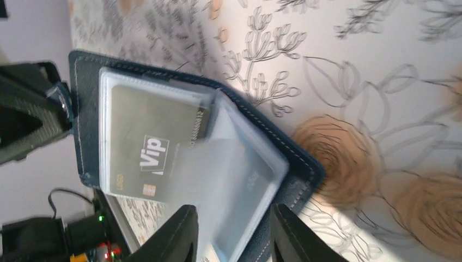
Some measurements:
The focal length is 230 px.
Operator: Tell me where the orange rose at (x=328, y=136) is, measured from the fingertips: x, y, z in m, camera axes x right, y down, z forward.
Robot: (0.037, -0.032, 0.000)
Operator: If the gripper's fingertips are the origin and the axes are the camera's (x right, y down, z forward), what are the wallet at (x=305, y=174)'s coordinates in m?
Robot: (0.031, -0.016, 0.009)
